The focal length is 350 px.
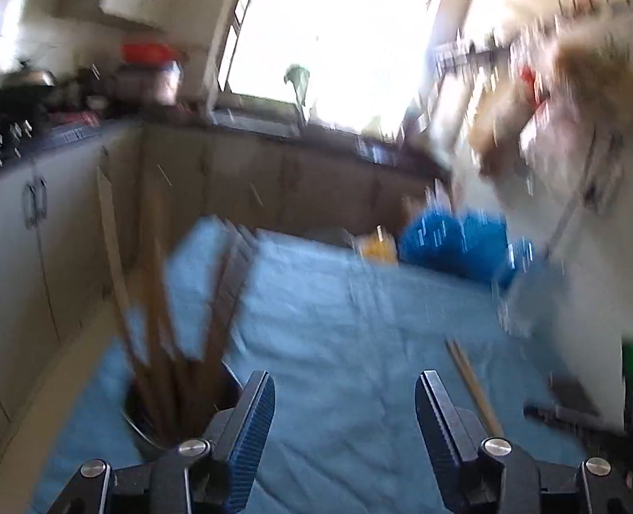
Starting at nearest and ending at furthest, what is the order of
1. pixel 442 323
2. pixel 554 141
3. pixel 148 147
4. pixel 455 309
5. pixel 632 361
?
1. pixel 632 361
2. pixel 442 323
3. pixel 455 309
4. pixel 554 141
5. pixel 148 147

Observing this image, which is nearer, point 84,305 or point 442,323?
point 442,323

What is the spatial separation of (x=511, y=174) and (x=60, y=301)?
164.0 centimetres

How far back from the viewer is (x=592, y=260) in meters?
0.616

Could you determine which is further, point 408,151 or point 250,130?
point 408,151

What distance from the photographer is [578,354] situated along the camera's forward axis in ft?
1.954

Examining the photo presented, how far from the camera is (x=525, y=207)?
91.5 cm

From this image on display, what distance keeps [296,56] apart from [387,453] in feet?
6.941

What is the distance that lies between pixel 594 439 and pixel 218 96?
7.314 ft

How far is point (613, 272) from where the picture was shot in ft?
1.791

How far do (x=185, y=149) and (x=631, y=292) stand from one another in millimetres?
1672

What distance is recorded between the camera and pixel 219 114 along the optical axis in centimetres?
171.6

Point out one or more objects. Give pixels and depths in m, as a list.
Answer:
- dark cup (178, 410): 0.217 m
- blue cloth (349, 318): 0.497 m

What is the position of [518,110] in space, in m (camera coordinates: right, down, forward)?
(0.608, -0.470, 0.891)

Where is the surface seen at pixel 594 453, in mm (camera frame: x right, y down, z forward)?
(390, 271, 320)

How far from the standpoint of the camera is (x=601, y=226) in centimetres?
59.9

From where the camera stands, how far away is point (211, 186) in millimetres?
1560

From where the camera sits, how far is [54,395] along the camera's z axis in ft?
2.947
